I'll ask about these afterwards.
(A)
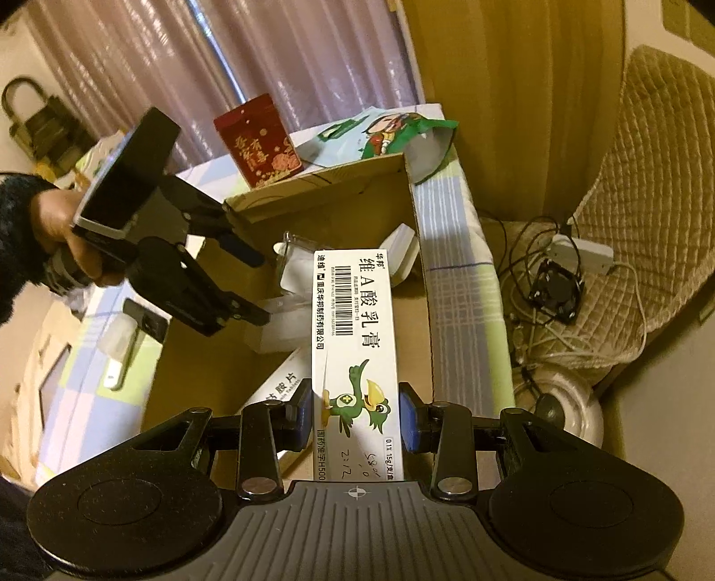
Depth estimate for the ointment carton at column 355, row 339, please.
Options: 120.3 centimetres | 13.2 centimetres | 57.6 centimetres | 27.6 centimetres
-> 13.2 centimetres
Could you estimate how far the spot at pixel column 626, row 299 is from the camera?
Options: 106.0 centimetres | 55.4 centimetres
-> 55.4 centimetres
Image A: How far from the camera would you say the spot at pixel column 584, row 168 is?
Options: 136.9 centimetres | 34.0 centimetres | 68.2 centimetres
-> 68.2 centimetres
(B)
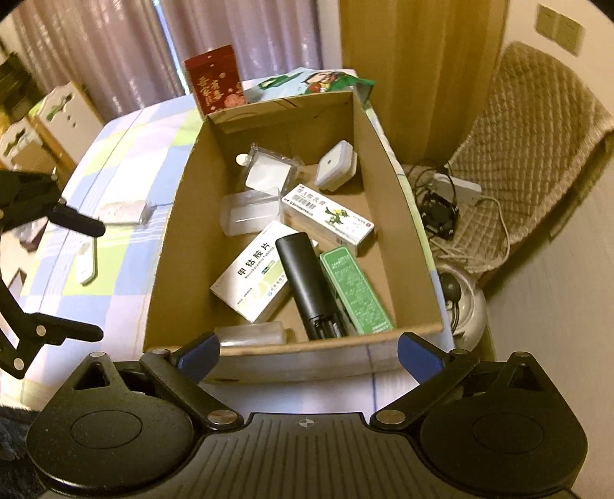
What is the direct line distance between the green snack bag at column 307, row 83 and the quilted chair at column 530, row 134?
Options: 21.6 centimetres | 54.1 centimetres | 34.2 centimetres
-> 54.1 centimetres
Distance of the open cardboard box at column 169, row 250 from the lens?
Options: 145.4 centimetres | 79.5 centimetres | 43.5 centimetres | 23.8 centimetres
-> 23.8 centimetres
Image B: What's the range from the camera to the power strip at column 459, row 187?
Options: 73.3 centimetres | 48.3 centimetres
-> 73.3 centimetres
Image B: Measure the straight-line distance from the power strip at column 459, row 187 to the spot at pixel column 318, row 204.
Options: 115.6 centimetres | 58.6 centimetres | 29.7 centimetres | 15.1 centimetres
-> 58.6 centimetres
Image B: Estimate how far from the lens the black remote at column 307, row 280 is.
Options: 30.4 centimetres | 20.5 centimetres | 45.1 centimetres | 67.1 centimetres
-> 30.4 centimetres
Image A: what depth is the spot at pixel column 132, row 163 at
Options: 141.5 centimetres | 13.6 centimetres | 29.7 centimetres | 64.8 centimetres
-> 13.6 centimetres
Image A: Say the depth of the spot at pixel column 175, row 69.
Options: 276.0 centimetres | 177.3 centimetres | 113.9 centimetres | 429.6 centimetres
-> 113.9 centimetres
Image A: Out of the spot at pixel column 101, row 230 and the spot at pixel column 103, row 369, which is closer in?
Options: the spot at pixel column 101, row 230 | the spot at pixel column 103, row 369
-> the spot at pixel column 101, row 230
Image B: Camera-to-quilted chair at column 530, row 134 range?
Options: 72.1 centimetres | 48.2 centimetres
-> 48.2 centimetres
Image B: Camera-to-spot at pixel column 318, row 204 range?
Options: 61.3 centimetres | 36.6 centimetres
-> 36.6 centimetres
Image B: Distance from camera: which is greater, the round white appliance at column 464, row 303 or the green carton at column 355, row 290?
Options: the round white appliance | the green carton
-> the round white appliance
